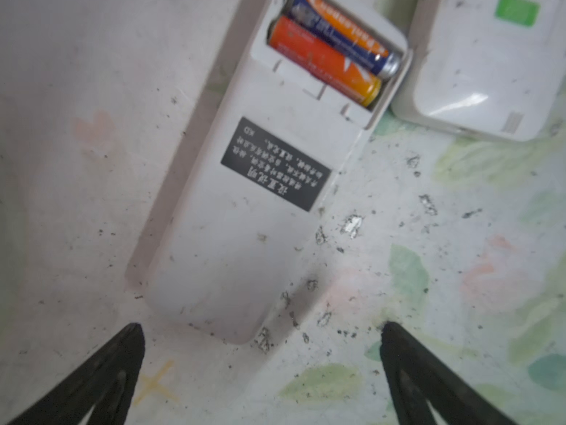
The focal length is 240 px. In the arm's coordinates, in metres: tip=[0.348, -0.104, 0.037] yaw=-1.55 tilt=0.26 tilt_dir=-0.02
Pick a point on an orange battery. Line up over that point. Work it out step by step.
Orange battery: pixel (290, 40)
Where the gripper would land: (261, 318)
Gap right in the picture ≈ 0.010 m
Gap up in the picture ≈ 0.102 m
Picture right, in the arm's axes = (cos(yaw), sin(yaw)) = (cos(-1.55), sin(-1.55)) = (0.021, -1.000)
Picture up, in the arm's axes = (-sin(yaw), cos(yaw)) = (1.000, 0.021)
Move = gap right × picture right + gap up × picture up = 0.010 × (0.021, -1.000) + 0.102 × (1.000, 0.021) = (0.102, -0.008) m
Goal = tip + move = (0.348, -0.104) + (0.102, -0.008) = (0.450, -0.112) m
Length of the move = √(0.102² + (-0.008)²) = 0.102 m
Already lined up (within 0.02 m)? 0.102 ≥ 0.02, so no
